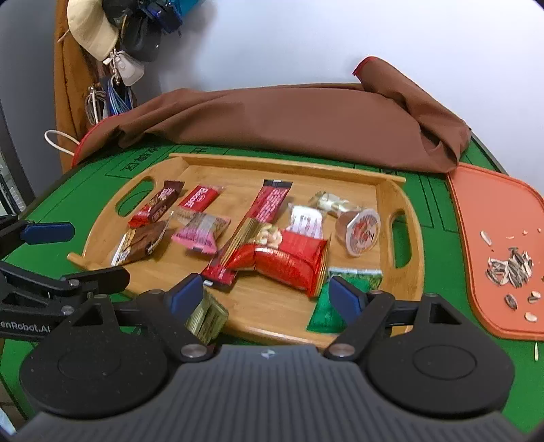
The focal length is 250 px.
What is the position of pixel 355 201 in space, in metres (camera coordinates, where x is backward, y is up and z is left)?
(-0.310, 0.019, -0.109)

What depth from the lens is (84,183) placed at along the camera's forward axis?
16.51 inches

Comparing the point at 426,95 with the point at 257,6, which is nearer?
the point at 426,95

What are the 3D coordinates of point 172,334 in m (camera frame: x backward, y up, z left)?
(-0.063, -0.034, 0.028)

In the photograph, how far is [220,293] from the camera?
0.22 m

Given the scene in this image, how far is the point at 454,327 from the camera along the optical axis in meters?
0.06

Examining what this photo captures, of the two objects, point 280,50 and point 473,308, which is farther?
point 280,50

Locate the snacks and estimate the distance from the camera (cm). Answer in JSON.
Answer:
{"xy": [286, 258], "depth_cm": 20.5}

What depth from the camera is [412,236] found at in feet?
0.71

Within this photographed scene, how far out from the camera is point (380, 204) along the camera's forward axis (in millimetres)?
299

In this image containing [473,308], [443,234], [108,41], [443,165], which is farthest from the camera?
[108,41]

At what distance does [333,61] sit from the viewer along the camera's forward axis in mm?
752

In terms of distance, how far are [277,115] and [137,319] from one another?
1.408 ft

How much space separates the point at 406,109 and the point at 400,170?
0.21 metres

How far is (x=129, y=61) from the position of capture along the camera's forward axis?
2.034ft

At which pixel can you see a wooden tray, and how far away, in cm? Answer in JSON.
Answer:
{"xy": [384, 190], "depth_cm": 30.8}

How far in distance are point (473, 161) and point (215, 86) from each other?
0.97 metres

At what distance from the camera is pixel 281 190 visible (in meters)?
0.29

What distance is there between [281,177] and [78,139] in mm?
995
